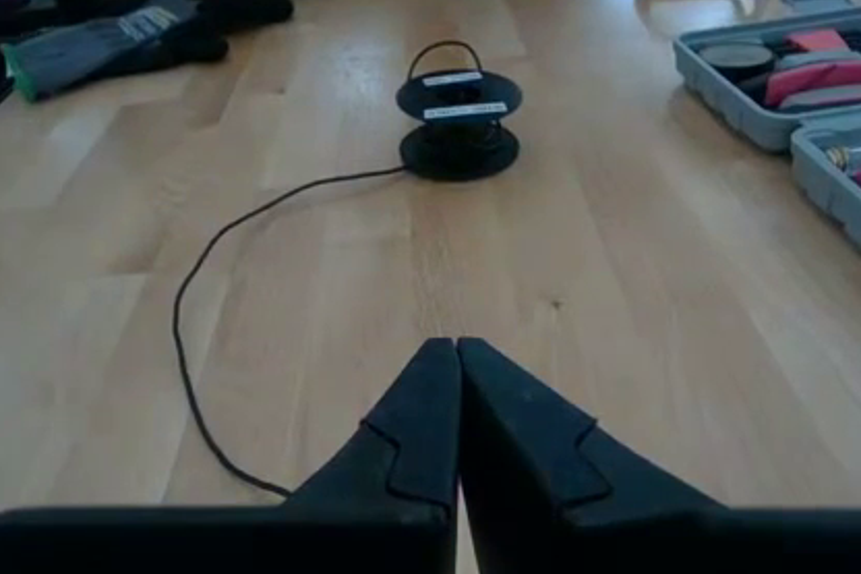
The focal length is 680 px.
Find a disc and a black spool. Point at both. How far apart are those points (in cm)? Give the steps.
Disc: at (448, 98), depth ≈ 36.6 cm
Black spool: at (460, 150), depth ≈ 35.8 cm
Difference in the image plane ≈ 3.0 cm
Depth difference = 36.6 - 35.8 = 0.8 cm
Straight-line distance = √(difference in the image plane² + depth difference²) = √(3.0² + 0.8²) = 3.1 cm
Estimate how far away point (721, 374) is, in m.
0.239
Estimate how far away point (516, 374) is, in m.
0.090
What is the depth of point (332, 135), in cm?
41.8
